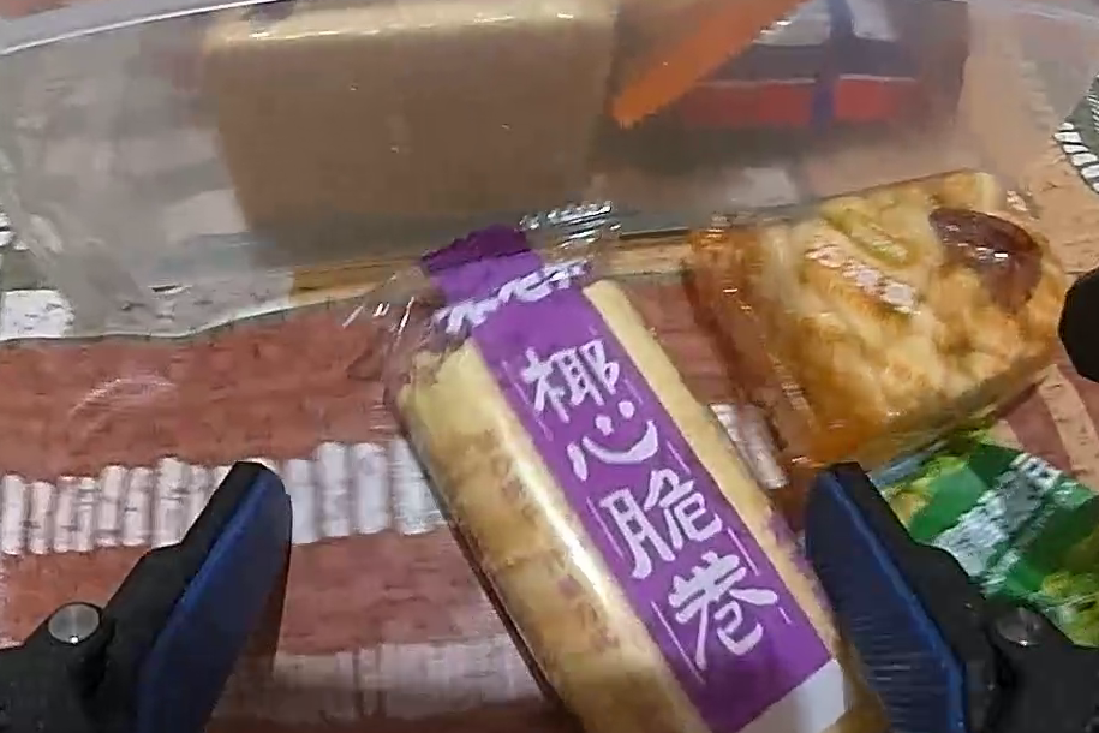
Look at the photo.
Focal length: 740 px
To pick up the purple label at (741, 645), how wide is it across (cm)? Answer: I'd say 1.9 centimeters.
How far back from the lens is the purple label at (741, 645) (cm)? Answer: That's 8.9 centimeters.
